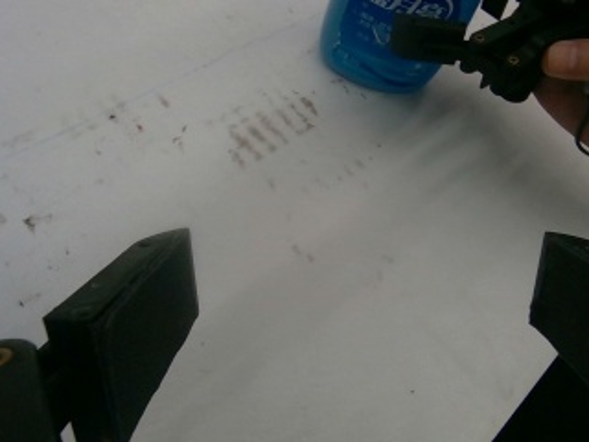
<question>What's the camera's distance to the bottle @ [392, 45], in mm?</question>
<answer>245</answer>
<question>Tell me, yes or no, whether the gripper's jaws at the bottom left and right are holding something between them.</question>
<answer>No, nothing is between them.</answer>
<question>Work out how far the point @ [271, 135] is from the camera's viewpoint. I need it in mm.</question>
<answer>267</answer>
<question>I'm checking: the point at [262, 65] further than 100 mm from the camera?</question>
<answer>yep</answer>
<question>i need the depth for the point at [197, 262]
I need it in mm.</question>
<answer>232</answer>
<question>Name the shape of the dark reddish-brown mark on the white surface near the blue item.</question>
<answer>A row of short parallel stripes</answer>
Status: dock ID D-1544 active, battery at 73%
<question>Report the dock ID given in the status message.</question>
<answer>D-1544</answer>
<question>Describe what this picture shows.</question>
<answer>A gripper's two black jaws frame a stained white surface, with a blue container at the top and a hand beside another black gripper-like device at the upper right.</answer>
